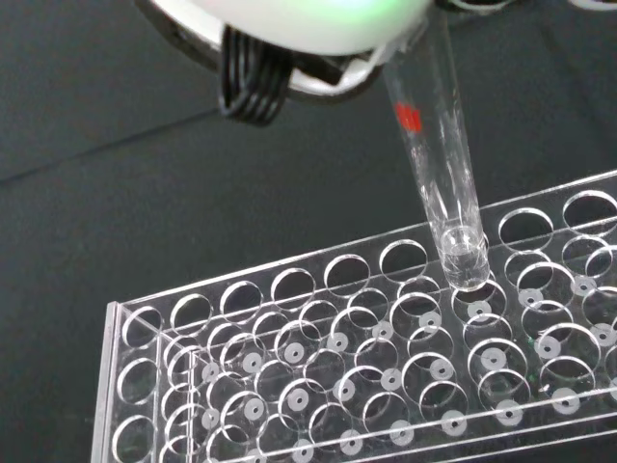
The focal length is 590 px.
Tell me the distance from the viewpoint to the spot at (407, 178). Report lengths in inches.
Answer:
Roughly 13.2 in
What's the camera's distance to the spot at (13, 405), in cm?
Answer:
Roughly 35.3 cm
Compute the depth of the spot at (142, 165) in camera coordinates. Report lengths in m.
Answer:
Roughly 0.420 m
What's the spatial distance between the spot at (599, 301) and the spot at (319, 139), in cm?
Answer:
Roughly 19.1 cm
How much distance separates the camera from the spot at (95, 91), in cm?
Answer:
Roughly 48.5 cm
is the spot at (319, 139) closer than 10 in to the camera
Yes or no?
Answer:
No
